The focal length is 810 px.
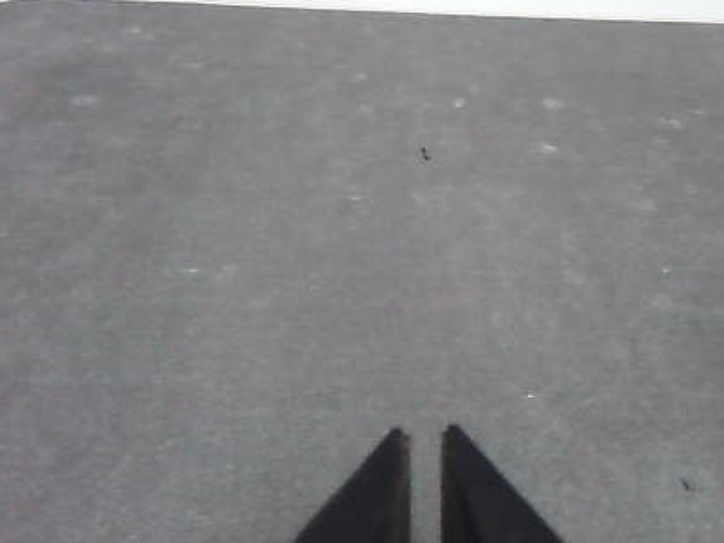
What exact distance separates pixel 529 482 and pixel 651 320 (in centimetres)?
11.4

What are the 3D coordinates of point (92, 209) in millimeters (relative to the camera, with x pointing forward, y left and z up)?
(417, 133, 31)

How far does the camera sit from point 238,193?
43.5 cm

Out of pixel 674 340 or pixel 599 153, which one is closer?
pixel 674 340

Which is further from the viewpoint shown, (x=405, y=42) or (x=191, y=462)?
(x=405, y=42)

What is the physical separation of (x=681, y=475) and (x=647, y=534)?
31mm

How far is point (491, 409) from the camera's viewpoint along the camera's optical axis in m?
0.301

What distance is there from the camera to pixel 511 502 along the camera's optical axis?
0.316 ft

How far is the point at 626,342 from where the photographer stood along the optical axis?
0.334 meters

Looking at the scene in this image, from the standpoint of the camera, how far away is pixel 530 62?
2.018 ft

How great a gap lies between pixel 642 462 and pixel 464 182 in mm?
212

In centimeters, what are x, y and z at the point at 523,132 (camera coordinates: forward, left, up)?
(51.0, -10.2, 8.9)

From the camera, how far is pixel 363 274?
37.4 centimetres

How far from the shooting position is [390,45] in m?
0.637

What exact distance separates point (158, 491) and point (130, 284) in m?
0.120

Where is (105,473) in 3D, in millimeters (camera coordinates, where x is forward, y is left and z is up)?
(276, 83, -66)

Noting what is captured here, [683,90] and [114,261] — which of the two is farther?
[683,90]

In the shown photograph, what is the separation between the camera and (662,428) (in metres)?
0.293

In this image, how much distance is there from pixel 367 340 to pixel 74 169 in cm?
21.2

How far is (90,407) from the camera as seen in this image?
302mm

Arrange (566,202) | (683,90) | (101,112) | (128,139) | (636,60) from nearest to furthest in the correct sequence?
(566,202) < (128,139) < (101,112) < (683,90) < (636,60)

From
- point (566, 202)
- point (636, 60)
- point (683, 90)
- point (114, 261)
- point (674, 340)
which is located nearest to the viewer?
point (674, 340)

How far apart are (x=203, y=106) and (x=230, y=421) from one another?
0.285 metres
